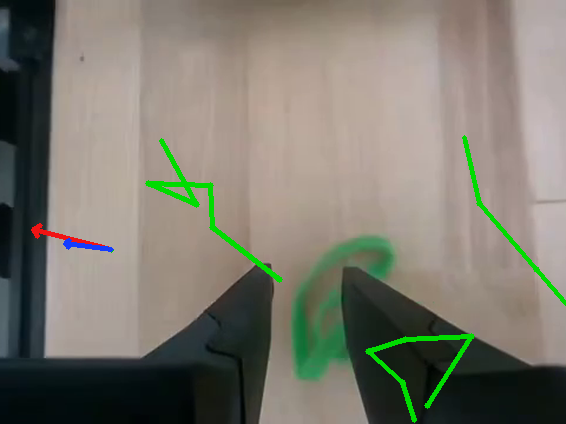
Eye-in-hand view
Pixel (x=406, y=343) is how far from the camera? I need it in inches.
2.6
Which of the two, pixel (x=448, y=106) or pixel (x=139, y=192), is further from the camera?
pixel (x=139, y=192)
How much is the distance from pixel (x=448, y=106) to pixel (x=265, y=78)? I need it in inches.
2.6
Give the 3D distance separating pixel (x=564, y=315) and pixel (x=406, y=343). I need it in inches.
3.3
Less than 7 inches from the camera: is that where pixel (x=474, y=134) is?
yes
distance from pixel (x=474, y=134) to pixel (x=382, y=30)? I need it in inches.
2.0
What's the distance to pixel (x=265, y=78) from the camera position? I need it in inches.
5.7
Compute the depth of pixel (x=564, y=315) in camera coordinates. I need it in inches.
4.7
